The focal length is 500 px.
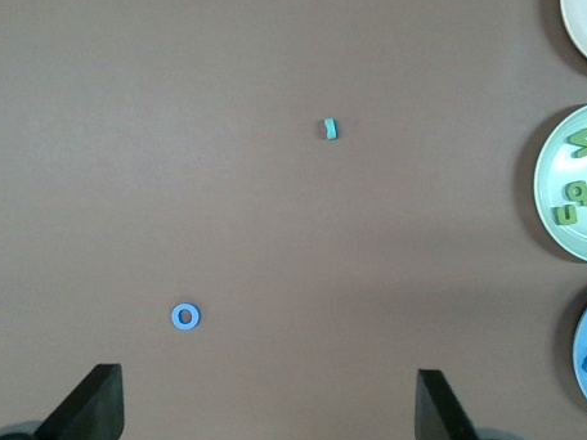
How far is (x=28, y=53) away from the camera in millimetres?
592

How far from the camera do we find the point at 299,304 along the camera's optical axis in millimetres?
619

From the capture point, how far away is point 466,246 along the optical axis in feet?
2.01

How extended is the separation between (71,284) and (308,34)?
420mm

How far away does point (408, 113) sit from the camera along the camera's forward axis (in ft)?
1.97

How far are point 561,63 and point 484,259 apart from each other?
25.7 centimetres

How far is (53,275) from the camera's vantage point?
0.62 m

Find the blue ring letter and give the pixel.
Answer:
(184, 315)

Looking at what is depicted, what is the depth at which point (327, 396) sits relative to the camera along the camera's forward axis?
24.79 inches

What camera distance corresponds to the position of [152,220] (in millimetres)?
610

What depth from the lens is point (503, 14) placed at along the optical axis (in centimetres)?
58.9

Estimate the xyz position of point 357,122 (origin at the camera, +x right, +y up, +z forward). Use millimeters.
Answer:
(77, 118, 600)

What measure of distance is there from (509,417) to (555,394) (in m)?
0.07

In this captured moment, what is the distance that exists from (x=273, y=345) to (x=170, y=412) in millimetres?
155

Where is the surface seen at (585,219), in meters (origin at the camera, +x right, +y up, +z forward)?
(0.358, 0.001, 0.604)
